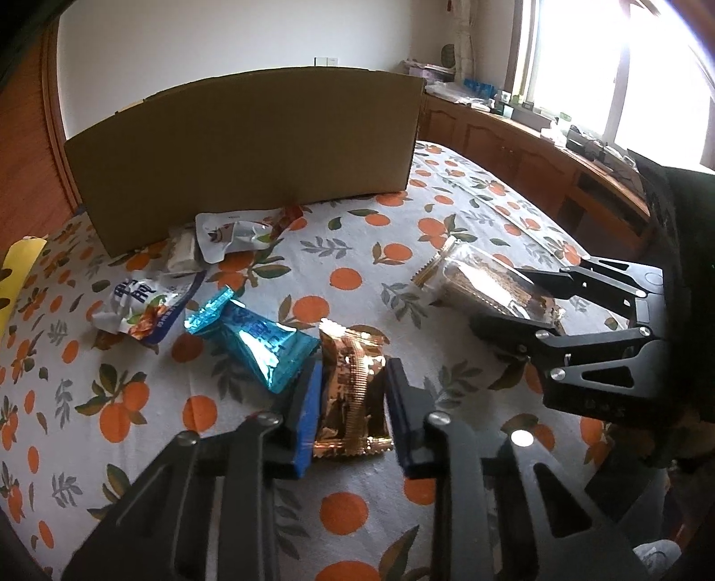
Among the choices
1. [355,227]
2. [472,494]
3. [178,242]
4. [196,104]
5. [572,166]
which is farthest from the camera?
[572,166]

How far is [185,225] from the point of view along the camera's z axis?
0.195m

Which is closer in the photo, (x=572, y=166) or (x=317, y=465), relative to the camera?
(x=317, y=465)

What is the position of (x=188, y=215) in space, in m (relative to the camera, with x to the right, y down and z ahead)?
(-0.139, -0.068, 0.191)

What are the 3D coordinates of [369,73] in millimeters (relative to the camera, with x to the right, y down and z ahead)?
(11, -172, 159)

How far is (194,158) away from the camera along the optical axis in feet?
0.521

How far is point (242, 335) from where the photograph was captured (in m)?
0.123

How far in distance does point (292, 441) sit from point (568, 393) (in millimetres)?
107

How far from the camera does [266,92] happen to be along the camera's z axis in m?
0.145

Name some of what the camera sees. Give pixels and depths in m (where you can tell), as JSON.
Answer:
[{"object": "white pouch", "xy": [228, 235], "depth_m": 0.177}, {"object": "shiny blue packet", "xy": [255, 340], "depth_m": 0.126}, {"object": "orange-print bedspread", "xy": [447, 215], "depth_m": 0.243}, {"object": "red wrapper", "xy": [291, 215], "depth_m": 0.207}, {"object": "gold packet", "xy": [353, 385], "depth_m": 0.112}, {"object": "bright window", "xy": [603, 58]}]

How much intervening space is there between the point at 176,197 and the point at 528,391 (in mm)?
280

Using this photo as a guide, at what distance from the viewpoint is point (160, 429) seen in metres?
0.099

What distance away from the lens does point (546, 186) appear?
100.4 cm

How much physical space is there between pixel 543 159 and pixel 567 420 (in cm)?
135.0

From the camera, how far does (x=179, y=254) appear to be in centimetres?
16.3

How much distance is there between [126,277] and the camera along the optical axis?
0.538ft

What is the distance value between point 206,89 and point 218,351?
0.558ft

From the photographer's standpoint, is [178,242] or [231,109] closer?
[231,109]
